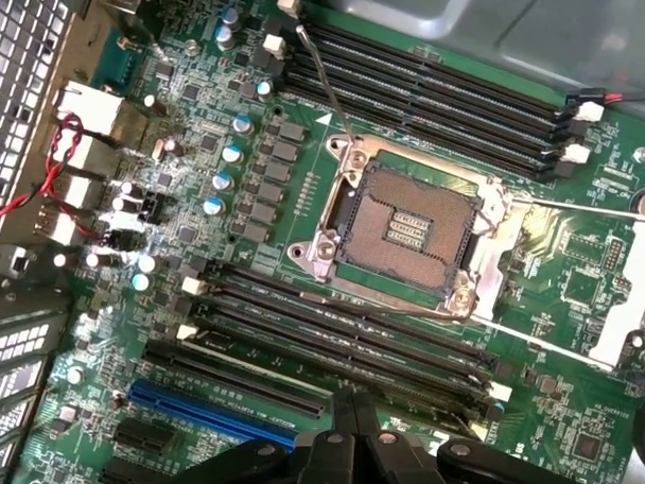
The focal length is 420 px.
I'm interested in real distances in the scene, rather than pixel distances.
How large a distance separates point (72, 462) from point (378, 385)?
15.5 cm

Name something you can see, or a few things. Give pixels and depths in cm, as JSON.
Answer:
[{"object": "bare processor socket", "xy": [407, 228], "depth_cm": 20.5}]

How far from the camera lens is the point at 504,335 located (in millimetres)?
205

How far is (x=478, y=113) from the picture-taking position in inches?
8.01

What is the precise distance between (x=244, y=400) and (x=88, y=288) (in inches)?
3.73

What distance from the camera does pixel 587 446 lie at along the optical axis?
0.668 feet

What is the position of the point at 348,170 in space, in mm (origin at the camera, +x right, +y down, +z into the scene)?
(13, -34, 202)

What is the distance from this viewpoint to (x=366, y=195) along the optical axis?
0.204 meters

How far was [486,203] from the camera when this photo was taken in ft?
0.671

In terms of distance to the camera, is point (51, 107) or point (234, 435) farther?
point (234, 435)

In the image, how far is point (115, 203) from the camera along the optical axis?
0.193 m

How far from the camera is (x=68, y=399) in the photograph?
20.2cm

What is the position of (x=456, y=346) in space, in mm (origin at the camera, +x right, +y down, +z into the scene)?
(65, 50, 200)

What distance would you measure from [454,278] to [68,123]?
187 mm

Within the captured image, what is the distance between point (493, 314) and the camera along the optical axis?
20.6 cm

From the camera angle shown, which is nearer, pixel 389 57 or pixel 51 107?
pixel 51 107

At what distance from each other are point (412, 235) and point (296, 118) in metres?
0.081
